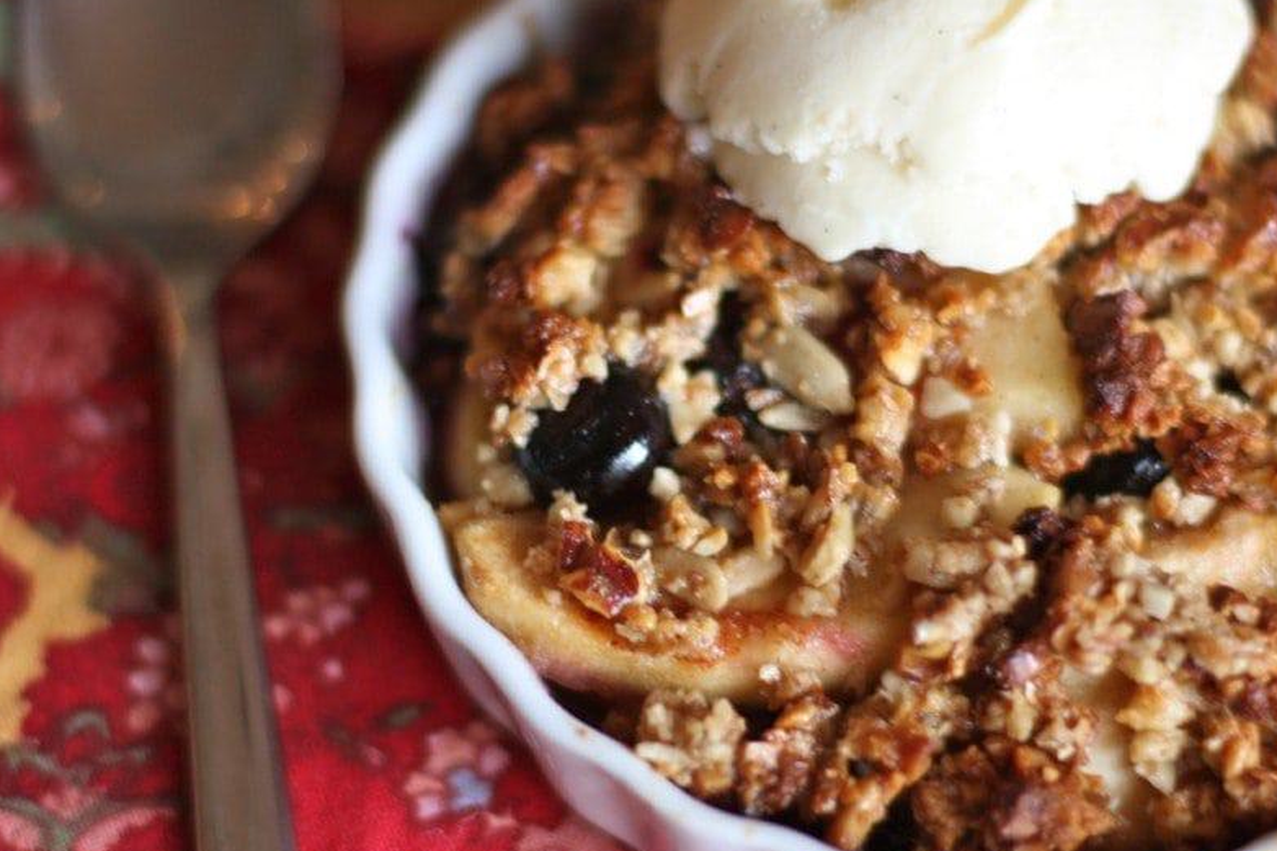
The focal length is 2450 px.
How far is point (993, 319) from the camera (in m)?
0.24
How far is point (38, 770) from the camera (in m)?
0.25
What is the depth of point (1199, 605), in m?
0.23
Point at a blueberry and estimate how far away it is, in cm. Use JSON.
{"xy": [600, 446], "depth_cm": 23.7}
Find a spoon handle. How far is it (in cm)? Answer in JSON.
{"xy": [227, 695], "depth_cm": 24.4}
